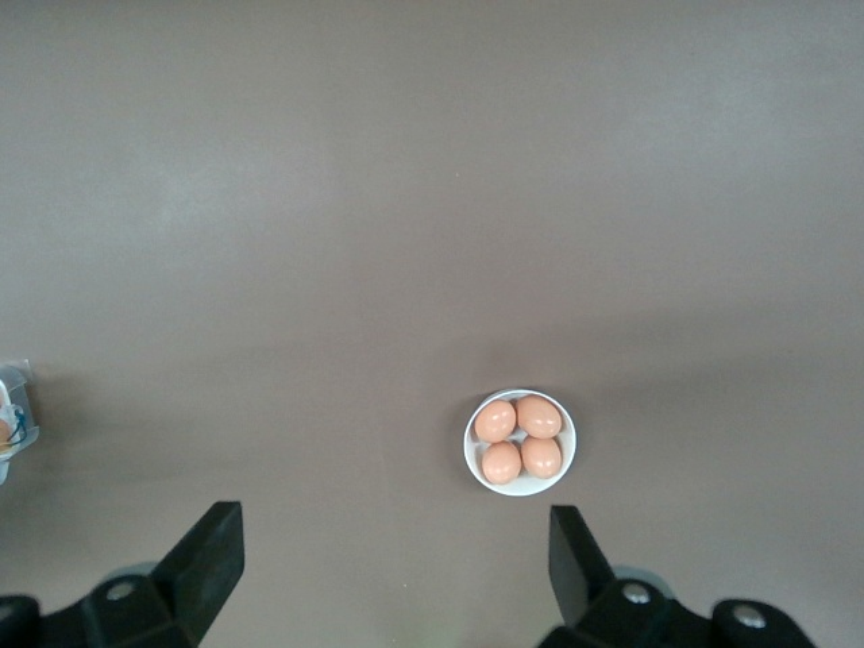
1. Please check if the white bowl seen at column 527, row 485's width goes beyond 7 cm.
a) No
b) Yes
b)
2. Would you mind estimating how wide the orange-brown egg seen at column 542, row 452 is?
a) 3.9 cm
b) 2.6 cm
a)
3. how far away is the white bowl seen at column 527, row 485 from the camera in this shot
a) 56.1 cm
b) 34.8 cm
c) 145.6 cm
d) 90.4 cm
a)
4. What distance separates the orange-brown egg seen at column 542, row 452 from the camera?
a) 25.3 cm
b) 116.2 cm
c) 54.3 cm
c)
